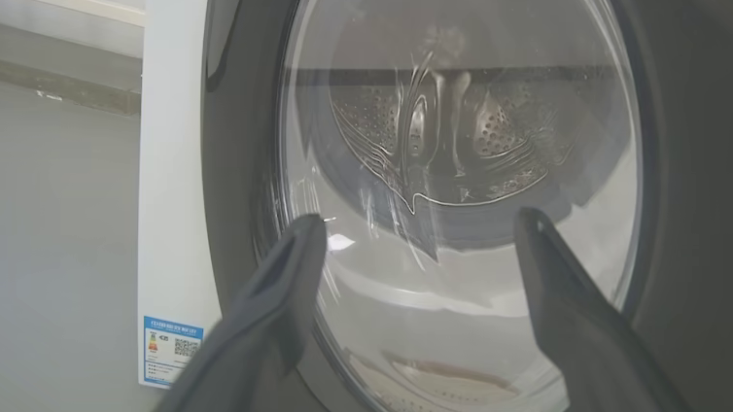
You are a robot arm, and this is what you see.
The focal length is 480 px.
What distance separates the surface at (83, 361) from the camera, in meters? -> 0.671 meters
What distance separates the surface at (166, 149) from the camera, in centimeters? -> 46.9 centimeters
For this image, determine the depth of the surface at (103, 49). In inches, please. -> 56.4 inches
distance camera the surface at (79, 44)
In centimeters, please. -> 143.0 centimeters
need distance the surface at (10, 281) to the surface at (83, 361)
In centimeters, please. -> 20.3 centimeters
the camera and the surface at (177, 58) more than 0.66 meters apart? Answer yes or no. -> No
